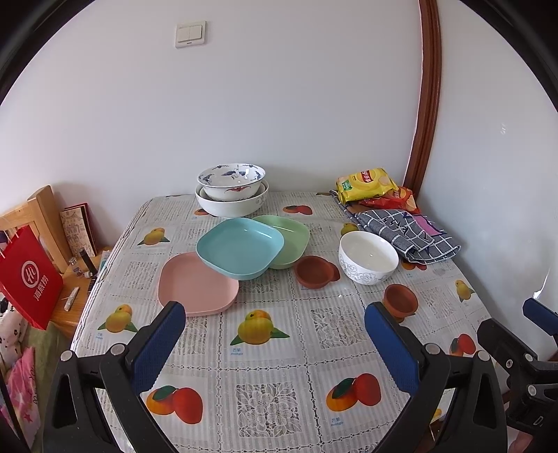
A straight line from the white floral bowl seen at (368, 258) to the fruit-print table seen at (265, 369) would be 293 mm long.
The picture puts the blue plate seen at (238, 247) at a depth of 405 mm.
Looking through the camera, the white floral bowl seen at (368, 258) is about 414 mm away.
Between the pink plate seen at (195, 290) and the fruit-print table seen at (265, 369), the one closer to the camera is the fruit-print table.
